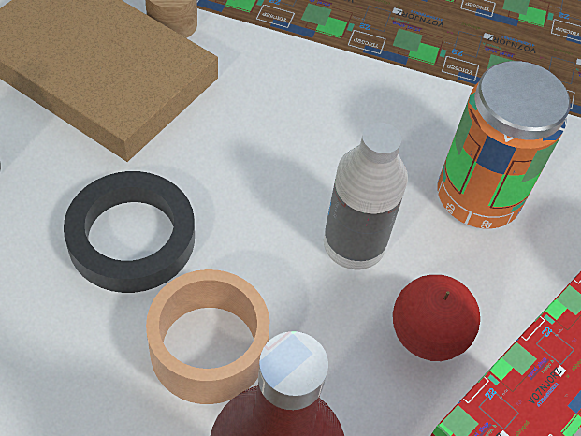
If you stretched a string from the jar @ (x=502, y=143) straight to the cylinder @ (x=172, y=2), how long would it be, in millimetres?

373 mm

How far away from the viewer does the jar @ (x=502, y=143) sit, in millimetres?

672 mm

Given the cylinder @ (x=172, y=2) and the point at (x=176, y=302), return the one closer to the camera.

The point at (x=176, y=302)

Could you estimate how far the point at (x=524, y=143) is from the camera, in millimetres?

670 mm

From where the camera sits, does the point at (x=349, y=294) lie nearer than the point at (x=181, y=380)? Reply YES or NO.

NO

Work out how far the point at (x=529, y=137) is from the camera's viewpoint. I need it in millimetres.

664 mm

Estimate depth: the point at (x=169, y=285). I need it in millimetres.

666 mm

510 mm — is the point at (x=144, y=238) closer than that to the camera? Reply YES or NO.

NO

